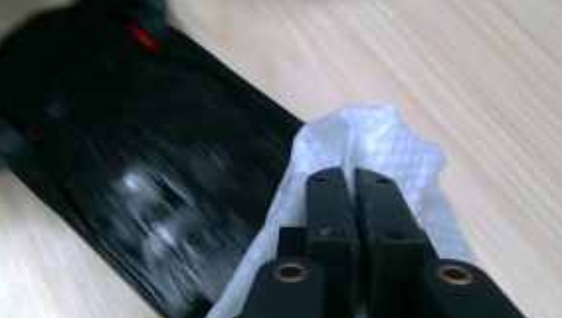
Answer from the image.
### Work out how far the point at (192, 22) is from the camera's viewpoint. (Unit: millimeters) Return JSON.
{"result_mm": 198}

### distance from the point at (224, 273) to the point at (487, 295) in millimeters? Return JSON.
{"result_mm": 57}

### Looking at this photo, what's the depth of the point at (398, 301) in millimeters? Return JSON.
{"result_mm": 71}

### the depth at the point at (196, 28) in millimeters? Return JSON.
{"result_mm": 197}

